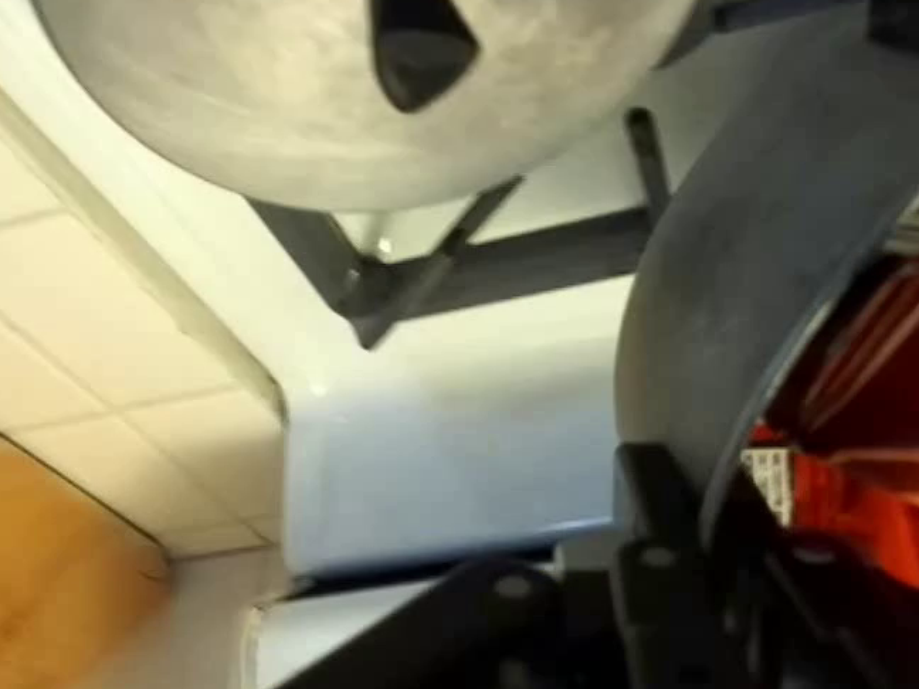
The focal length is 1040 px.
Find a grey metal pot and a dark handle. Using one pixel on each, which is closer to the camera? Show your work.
Grey metal pot: pixel (346, 60), depth ≈ 23.4 cm
Dark handle: pixel (427, 48), depth ≈ 20.2 cm
Comparison: 20.2 < 23.4
Closer: dark handle
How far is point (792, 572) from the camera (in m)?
0.123
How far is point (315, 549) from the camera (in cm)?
41.2
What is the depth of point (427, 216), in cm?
36.5
